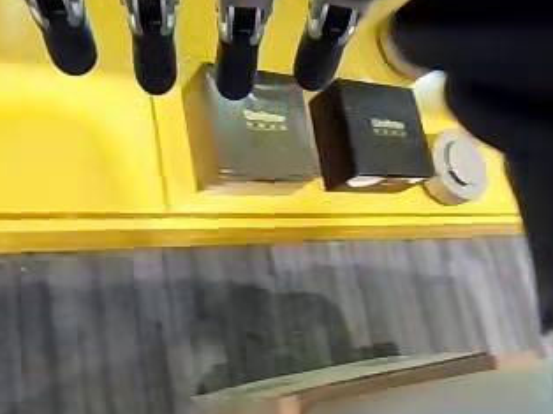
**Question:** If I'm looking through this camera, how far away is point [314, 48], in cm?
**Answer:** 17.6 centimeters

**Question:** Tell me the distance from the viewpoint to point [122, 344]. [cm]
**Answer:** 64.6 centimeters

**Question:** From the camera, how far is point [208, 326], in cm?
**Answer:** 71.5 centimeters

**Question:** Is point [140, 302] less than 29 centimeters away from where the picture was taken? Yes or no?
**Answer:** No

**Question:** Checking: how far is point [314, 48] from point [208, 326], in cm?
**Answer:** 58.8 centimeters

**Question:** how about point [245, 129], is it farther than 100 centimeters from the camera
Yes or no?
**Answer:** No

